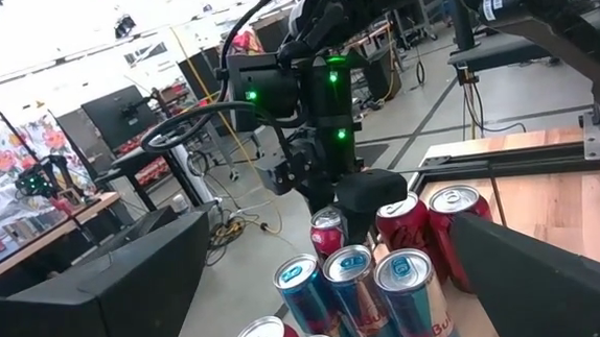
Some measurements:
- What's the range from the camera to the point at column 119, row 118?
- ~293.5 centimeters.
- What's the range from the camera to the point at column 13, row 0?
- ~347.0 centimeters.
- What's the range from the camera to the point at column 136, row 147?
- ~307.5 centimeters.
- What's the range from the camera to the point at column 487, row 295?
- ~9.0 centimeters.
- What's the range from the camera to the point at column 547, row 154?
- ~62.1 centimeters.
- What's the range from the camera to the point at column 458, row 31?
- ~102.4 centimeters.
